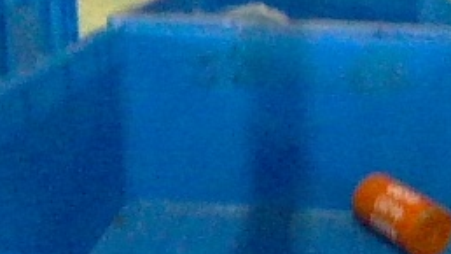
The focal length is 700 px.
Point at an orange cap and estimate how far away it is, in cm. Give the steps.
Location: (402, 216)
Edge pixels: (357, 189), (448, 244)
Apparent size = √((448 - 357)² + (244 - 189)²) = 106 px
Physical size ≈ 8.7 cm
Depth = focal length · physical size / apparent size = 700 · 8.7 / 106 = 57.5 cm
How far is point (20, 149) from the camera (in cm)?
39.9
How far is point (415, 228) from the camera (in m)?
0.537
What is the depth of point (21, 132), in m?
0.401
